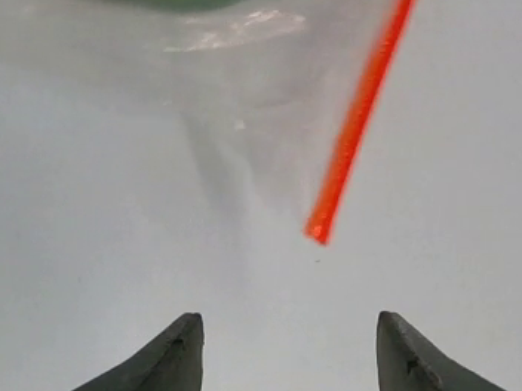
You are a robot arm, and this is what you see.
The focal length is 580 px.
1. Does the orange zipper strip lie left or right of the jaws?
Right.
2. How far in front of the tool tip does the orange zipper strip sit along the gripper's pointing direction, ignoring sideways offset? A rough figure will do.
Approximately 100 mm.
